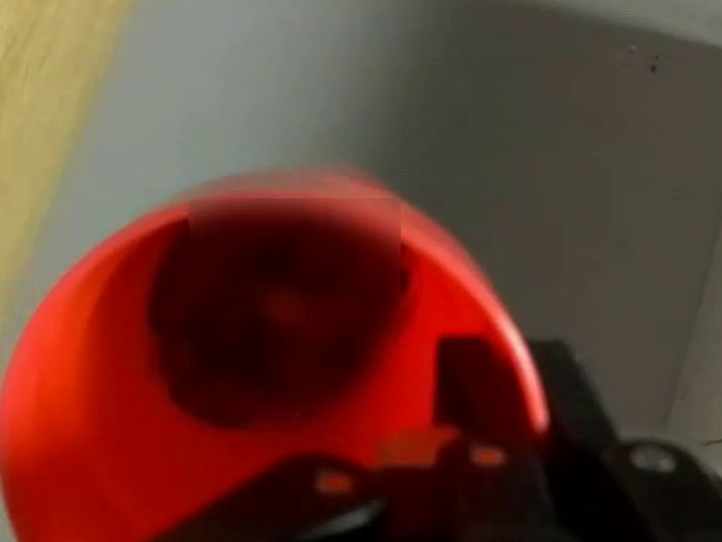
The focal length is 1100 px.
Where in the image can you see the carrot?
This image doesn't seem to have a carrot in it.
Need depth of the spot at pixel (x=530, y=143) from the camera. Tell me briefly.
About 994 mm.
From the camera's point of view, is the spot at pixel (x=515, y=12) or the cup at (x=110, y=445) farther away? Tell me briefly.
The more distant is the spot at pixel (x=515, y=12).
